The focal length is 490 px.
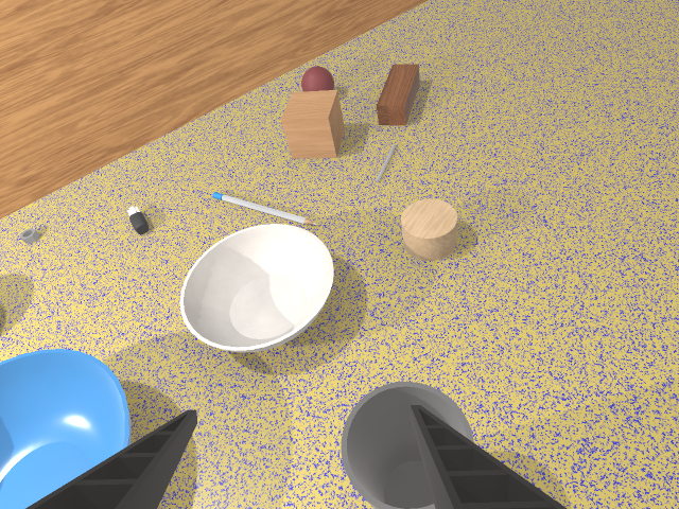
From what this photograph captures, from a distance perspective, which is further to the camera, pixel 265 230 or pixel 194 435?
pixel 265 230

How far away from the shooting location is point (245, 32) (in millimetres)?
928

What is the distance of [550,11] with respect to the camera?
0.70 m

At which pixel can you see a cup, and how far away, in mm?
(393, 444), 305 mm

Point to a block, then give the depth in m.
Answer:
(313,124), 0.529 m

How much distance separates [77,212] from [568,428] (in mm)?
550

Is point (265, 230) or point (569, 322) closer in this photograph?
point (569, 322)

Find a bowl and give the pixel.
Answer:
[257, 287]

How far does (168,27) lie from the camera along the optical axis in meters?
0.84

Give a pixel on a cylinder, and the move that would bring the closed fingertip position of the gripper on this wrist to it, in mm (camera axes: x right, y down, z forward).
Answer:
(430, 229), offset (89, -70, 276)

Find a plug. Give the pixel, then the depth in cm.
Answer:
[138, 221], 52.3 cm

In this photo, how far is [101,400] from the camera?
374 mm

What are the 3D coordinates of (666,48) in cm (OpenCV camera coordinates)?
(39.6, -25.0, 59.0)

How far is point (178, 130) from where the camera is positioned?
0.66 meters

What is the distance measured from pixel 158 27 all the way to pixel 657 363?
862 millimetres

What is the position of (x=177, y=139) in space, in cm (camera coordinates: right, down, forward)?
(-21.3, -15.2, 64.2)

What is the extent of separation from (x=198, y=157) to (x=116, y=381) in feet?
1.10

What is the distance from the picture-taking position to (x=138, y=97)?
2.884 feet

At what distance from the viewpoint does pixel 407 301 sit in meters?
0.41

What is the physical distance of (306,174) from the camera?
54.9cm

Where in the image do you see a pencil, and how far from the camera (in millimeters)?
[262,209], 514 millimeters

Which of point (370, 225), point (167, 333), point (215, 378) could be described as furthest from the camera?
point (370, 225)

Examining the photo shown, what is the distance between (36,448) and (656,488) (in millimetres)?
435
